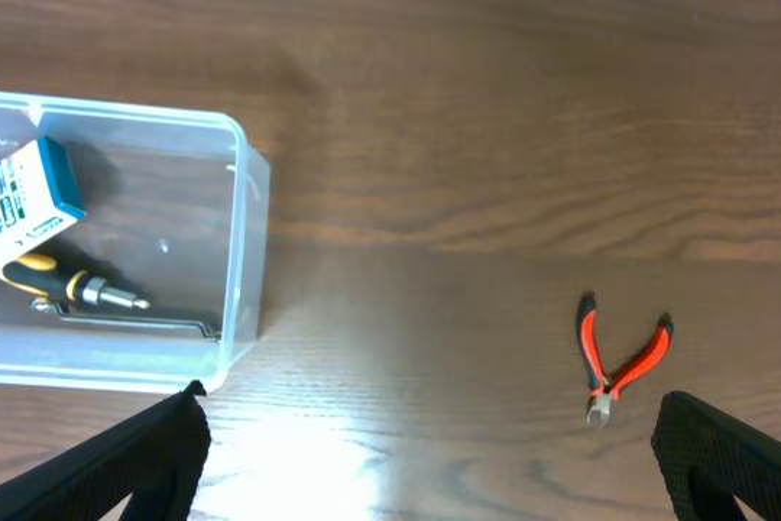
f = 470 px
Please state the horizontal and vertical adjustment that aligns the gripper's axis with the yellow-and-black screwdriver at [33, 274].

left: 31 cm, down: 9 cm

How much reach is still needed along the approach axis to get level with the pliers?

25 cm

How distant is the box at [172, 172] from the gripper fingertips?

39 cm

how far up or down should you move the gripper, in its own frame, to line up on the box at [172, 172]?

down: 3 cm

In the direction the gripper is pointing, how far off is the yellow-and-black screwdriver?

26 cm

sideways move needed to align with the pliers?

right: 15 cm

